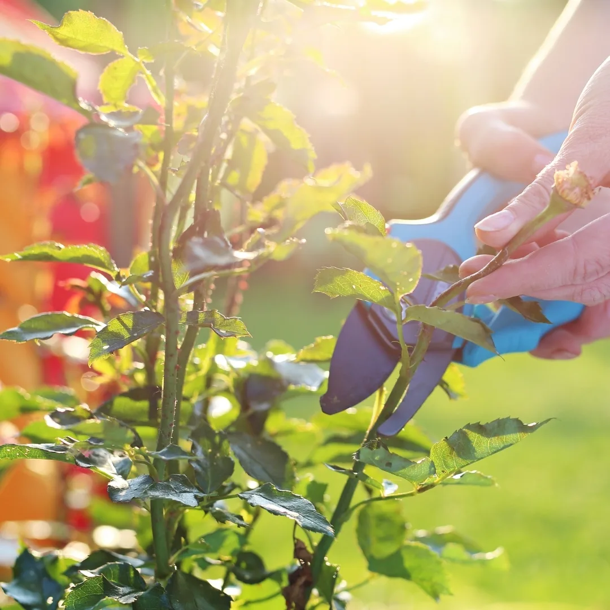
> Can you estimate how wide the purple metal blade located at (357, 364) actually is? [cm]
around 2.5 cm
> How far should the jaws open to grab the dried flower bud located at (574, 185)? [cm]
around 1.3 cm
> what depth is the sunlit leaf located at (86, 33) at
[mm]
around 378 mm
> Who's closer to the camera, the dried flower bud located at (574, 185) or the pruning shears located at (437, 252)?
the dried flower bud
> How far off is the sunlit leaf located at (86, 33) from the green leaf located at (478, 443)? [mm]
around 206 mm
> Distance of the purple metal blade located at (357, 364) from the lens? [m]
around 0.426 m
